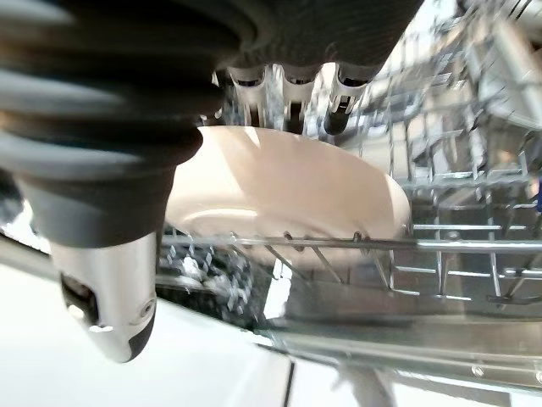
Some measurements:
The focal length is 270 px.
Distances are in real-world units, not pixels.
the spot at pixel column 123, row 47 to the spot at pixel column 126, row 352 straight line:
3 inches
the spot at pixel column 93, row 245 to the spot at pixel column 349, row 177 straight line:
4 inches
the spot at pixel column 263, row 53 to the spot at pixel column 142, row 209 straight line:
2 inches
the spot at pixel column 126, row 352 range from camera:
3 inches
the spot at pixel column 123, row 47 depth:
2 inches
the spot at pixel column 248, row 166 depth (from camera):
5 inches
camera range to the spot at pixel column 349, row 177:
5 inches
